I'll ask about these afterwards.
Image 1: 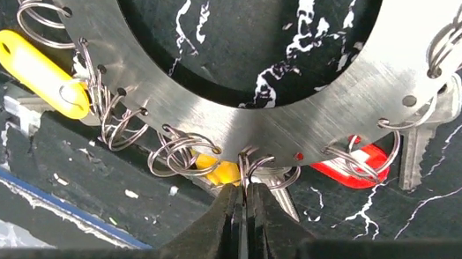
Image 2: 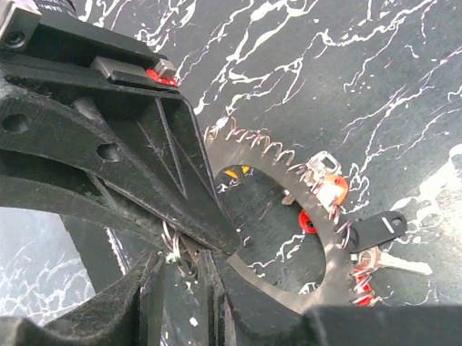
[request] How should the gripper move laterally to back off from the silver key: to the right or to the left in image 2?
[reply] left
